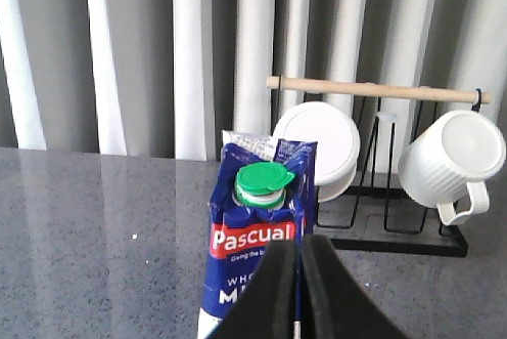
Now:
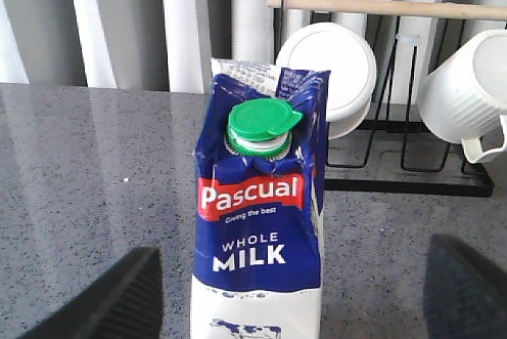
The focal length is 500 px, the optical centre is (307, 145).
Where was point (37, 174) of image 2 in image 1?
[54, 230]
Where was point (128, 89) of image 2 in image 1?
[137, 156]
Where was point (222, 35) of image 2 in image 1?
[224, 108]
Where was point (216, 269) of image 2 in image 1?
[221, 301]
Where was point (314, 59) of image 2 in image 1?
[305, 132]
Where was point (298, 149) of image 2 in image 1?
[291, 201]
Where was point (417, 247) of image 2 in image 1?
[398, 300]
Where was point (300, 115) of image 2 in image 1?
[292, 175]
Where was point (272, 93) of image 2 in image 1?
[271, 158]
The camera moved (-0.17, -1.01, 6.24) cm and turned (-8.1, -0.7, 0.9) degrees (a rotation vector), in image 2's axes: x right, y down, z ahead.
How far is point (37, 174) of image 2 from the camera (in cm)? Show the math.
In image 1: (54, 230)
Lens distortion: small
Without the rotation = (54, 230) rotated by (8.1, 0.7, -0.9) degrees = (66, 162)
Disparity in x = 66 - 37 = 29 px
Pixels from centre = 66 - 307 = -241 px
Depth = (focal length × move right - pixels from centre × move ahead) / disparity = (500 × (-0.17) - (-241) × 6.24) / 29 = (-85 - (-1503.84)) / 29 = 1418.84 / 29 = 48.9 cm
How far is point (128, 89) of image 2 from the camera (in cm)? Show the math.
In image 1: (137, 156)
Lens distortion: small
Without the rotation = (137, 156) rotated by (8.1, 0.7, -0.9) degrees = (142, 88)
Disparity in x = 142 - 128 = 14 px
Pixels from centre = 142 - 307 = -165 px
Depth = (focal length × move right - pixels from centre × move ahead) / disparity = (500 × (-0.17) - (-165) × 6.24) / 14 = (-85 - (-1029.6)) / 14 = 944.6 / 14 = 67.5 cm
